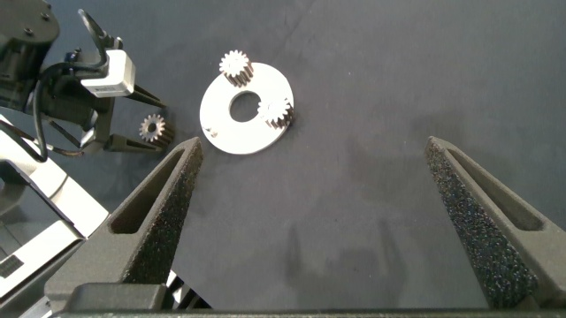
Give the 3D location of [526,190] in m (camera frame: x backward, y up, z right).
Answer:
(-0.310, -0.034, 0.261)

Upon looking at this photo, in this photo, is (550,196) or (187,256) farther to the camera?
(187,256)

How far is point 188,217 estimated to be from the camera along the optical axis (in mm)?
392

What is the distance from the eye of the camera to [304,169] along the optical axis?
0.372 metres

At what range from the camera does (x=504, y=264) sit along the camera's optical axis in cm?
7.7

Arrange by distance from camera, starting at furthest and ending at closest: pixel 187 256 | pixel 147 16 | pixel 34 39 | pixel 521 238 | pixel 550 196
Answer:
pixel 147 16
pixel 187 256
pixel 550 196
pixel 34 39
pixel 521 238

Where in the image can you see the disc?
(225,131)

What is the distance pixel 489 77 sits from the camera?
13.72 inches

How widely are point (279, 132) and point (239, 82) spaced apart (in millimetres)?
95

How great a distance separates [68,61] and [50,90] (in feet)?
0.118

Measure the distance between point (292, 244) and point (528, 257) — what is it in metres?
0.298

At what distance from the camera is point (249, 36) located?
1.463 feet

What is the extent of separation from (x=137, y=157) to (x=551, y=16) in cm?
58.4

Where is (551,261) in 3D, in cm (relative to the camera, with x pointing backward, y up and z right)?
(-6.8, -2.4, 6.3)

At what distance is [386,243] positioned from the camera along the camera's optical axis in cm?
32.8

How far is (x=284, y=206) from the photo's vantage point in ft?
1.200

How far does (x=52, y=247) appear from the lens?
1.446 feet

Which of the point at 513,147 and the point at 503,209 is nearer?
the point at 503,209
